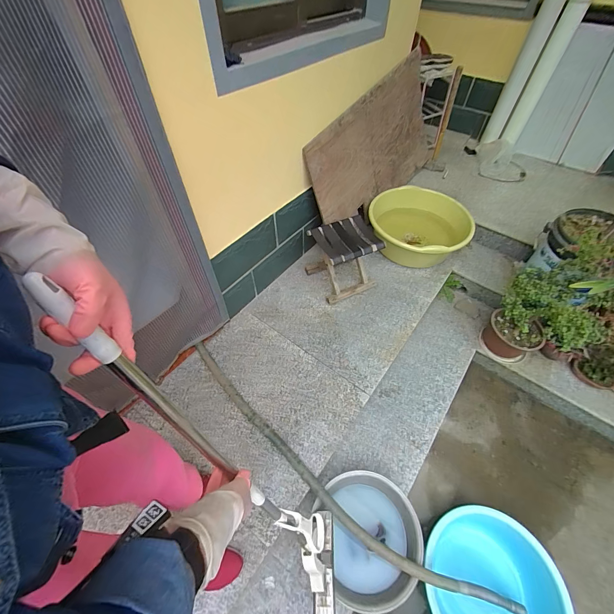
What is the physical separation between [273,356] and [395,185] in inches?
51.17

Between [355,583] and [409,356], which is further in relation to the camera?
[409,356]

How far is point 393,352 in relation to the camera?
139.4cm

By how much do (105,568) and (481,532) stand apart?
133.4 cm

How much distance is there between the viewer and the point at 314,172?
1368 millimetres

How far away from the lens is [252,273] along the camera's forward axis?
1444 mm

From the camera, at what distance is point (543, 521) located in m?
1.188

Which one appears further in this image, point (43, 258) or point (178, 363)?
point (178, 363)

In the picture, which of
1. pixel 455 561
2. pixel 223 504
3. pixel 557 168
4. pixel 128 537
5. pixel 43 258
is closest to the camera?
pixel 43 258

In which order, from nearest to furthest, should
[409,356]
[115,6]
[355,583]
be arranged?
1. [115,6]
2. [355,583]
3. [409,356]

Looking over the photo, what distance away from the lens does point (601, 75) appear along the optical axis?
1.775 meters

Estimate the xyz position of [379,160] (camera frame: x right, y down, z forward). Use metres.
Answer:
(0.413, -0.838, 1.700)

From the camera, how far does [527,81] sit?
2015 mm

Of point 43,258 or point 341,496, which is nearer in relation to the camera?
point 43,258

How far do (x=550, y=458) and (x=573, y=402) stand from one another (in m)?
0.300

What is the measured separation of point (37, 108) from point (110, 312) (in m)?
0.738

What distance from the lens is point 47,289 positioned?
0.952 ft

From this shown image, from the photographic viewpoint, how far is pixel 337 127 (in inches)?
52.81

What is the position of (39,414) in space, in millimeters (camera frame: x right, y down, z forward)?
(-198, 79, 220)

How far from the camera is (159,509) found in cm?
37.1

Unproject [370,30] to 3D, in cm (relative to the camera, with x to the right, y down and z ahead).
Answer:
(26.0, -113.9, 122.4)

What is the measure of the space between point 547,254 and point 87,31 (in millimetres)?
1815

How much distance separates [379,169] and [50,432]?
1.831 meters
